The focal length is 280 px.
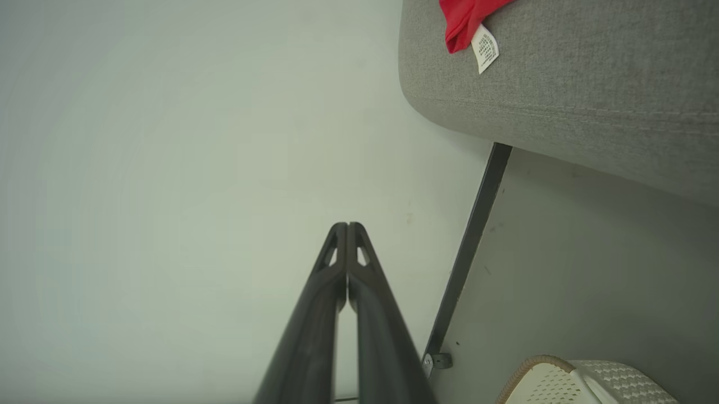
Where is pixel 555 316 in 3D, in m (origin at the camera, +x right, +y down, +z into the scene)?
(0.360, 0.209, 0.491)

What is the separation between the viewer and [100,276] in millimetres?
542

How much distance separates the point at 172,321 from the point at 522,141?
77.2 centimetres

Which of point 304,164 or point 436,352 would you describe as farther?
point 436,352

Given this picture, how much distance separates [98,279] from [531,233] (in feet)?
2.929

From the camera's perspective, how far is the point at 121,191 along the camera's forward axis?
1.596ft

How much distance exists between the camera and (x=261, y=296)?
2.127 feet

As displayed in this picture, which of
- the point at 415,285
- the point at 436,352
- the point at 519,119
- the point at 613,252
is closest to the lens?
the point at 519,119

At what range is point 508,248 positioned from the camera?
0.605m

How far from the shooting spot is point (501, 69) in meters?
0.201

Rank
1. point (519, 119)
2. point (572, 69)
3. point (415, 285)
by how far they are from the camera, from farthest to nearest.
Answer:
1. point (415, 285)
2. point (519, 119)
3. point (572, 69)

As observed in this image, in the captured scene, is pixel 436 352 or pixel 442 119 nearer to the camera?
pixel 442 119

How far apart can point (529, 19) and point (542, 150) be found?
0.107 metres

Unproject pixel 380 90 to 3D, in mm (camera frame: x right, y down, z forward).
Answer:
(41, -210, 509)

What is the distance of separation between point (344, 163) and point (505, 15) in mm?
396

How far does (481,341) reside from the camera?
675 millimetres

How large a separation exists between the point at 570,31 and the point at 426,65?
0.188 m

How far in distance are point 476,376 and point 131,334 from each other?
84.1 centimetres

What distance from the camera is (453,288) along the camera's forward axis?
75.4cm

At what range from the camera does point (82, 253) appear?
51.5cm

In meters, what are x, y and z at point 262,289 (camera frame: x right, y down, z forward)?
(-0.227, 0.204, 0.640)

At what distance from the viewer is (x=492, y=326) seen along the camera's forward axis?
640mm

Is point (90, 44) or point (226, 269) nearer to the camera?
point (90, 44)
